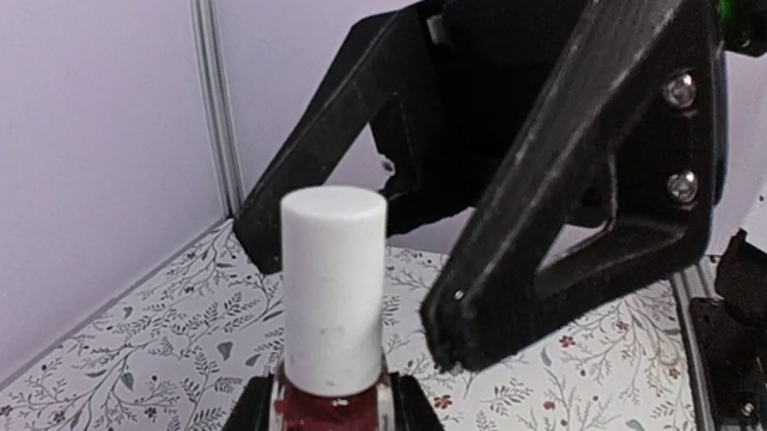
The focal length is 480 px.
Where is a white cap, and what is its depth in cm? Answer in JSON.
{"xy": [332, 224], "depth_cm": 6.3}
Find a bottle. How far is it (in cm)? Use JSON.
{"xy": [332, 406], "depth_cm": 6.7}
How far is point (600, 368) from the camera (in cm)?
41.0
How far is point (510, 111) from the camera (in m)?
0.127
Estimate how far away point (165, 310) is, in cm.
58.3
